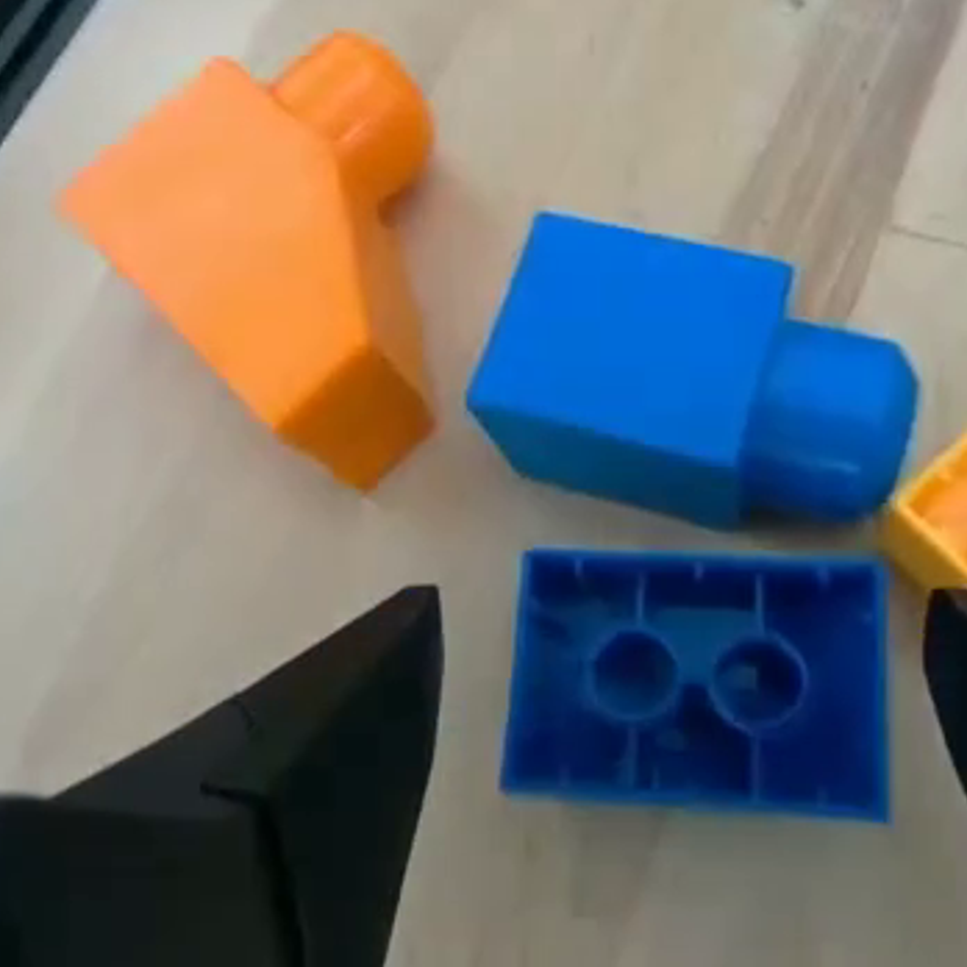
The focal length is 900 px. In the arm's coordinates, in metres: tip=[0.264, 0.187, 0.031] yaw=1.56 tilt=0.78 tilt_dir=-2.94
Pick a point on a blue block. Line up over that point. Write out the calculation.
Blue block: pixel (701, 679)
Spot straight below the gripper: (700, 640)
Error right in the picture ~ 0.000 m
Error up in the picture ~ -0.005 m
Picture right, in the arm's axes = (cos(yaw), sin(yaw)) = (cos(1.56), sin(1.56)) = (0.011, 1.000)
Picture up, in the arm's axes = (-sin(yaw), cos(yaw)) = (-1.000, 0.011)
Move = error right * picture right + error up * picture up = 0.000 * (0.011, 1.000) + (-0.005) * (-1.000, 0.011) = (0.005, 0.000) m
Target = tip + move = (0.264, 0.187) + (0.005, 0.000) = (0.269, 0.187) m
Distance to move = sqrt(0.005**2 + 0.000**2) = 0.005 m
Lined up before the move (within 0.02 m)? 0.005 < 0.02, so yes
